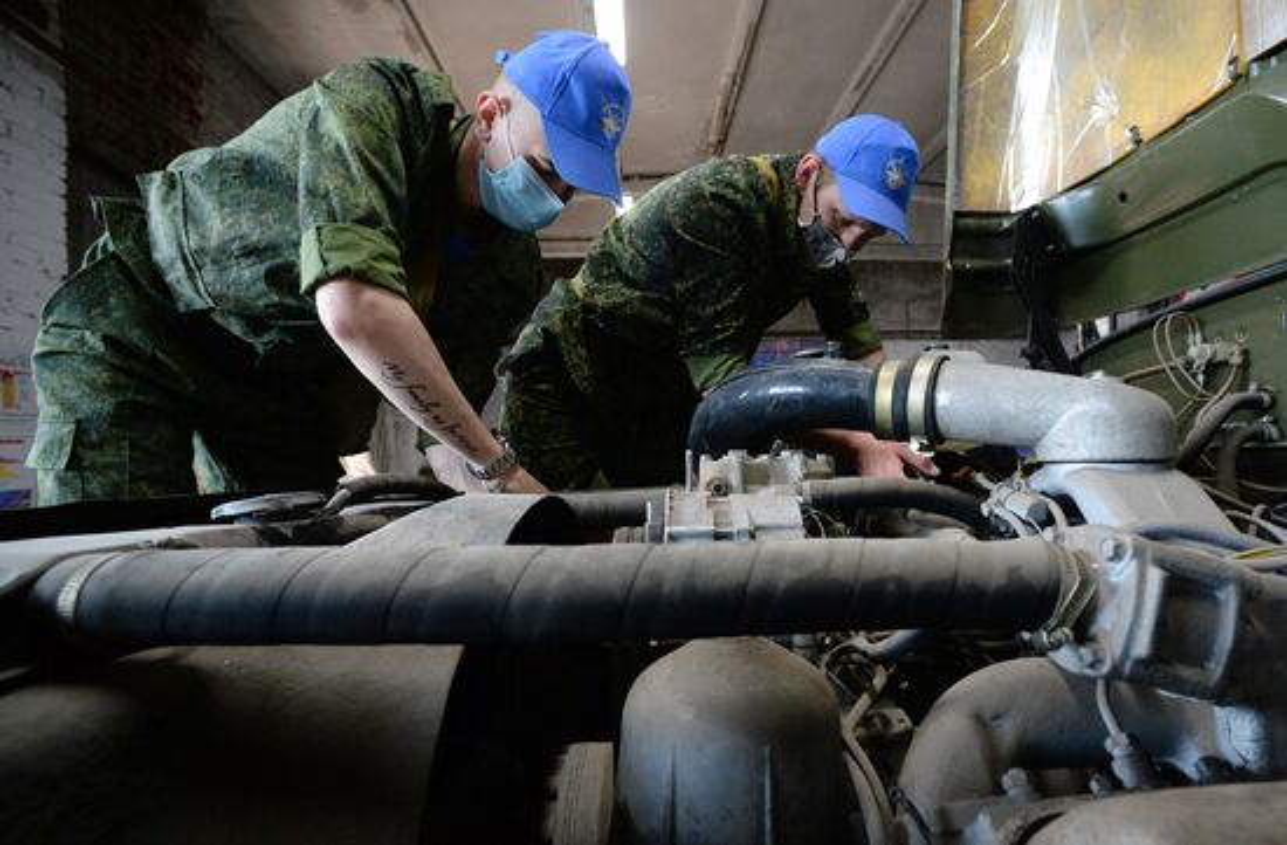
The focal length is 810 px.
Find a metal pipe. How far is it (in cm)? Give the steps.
Position in the image: (544, 593)
Endpoints: (38, 600), (1077, 572)
Size in the image = √((1077 − 38)² + (600 − 572)²) = 1039 px
True size ≈ 64.6 cm
Depth = focal length × true size ÷ size in the image = 810 × 64.6 ÷ 1039 = 50.4 cm
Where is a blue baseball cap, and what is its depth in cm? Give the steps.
Position in the image: (576, 104)
Endpoints: (546, 33), (618, 204)
Size in the image = √((618 − 546)² + (204 − 33)²) = 186 px
True size ≈ 27.2 cm
Depth = focal length × true size ÷ size in the image = 810 × 27.2 ÷ 186 = 118.5 cm
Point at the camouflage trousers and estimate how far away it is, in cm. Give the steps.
Position in the image: (157, 394)
Endpoints: (43, 314), (331, 488)
Size in the image = √((331 − 43)² + (488 − 314)²) = 336 px
True size ≈ 49.1 cm
Depth = focal length × true size ÷ size in the image = 810 × 49.1 ÷ 336 = 118.4 cm
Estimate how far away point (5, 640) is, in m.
0.50
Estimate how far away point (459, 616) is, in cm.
49.5
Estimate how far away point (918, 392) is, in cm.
76.8
